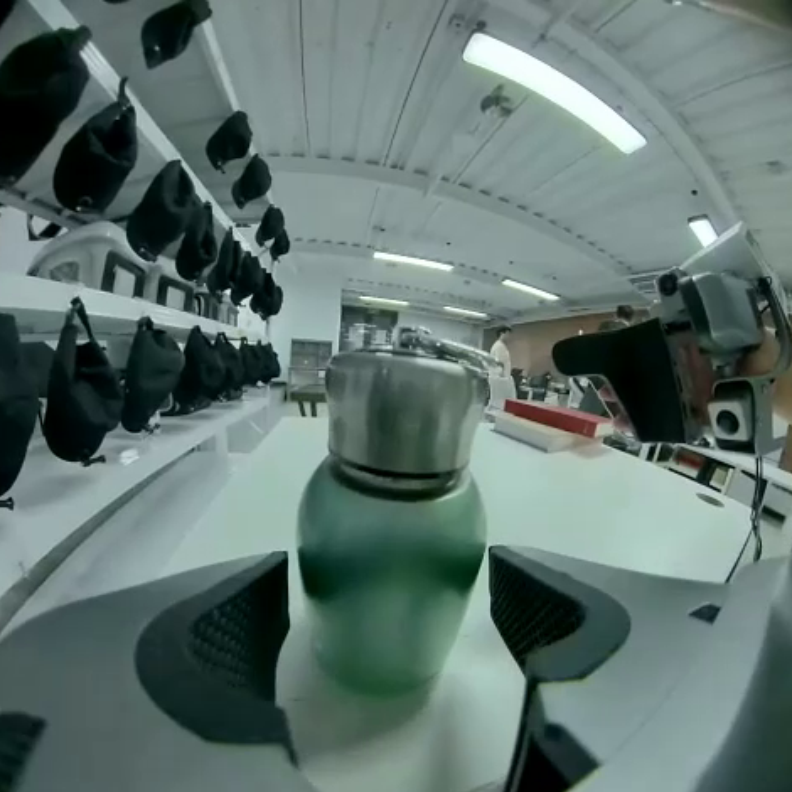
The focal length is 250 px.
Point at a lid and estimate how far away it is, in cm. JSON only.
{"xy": [406, 408], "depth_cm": 7.1}
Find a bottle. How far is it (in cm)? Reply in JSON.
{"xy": [391, 511], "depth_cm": 7.5}
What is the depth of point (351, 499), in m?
0.078
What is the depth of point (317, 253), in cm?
371.7
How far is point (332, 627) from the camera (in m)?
0.085
